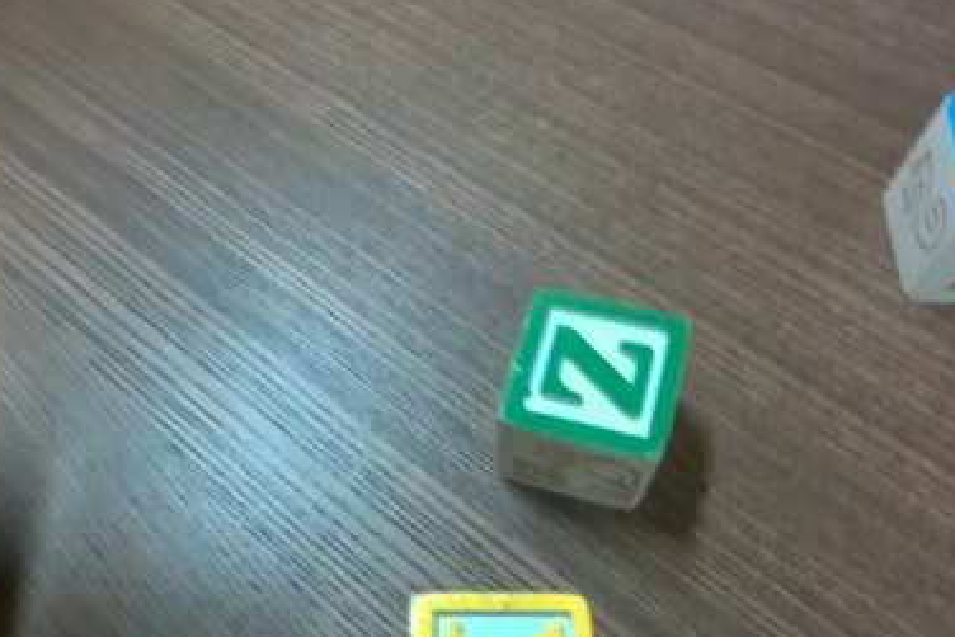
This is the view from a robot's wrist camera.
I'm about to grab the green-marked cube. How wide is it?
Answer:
I'd estimate 3.2 centimeters.
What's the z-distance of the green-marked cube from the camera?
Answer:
Estimated at 15.8 centimeters.
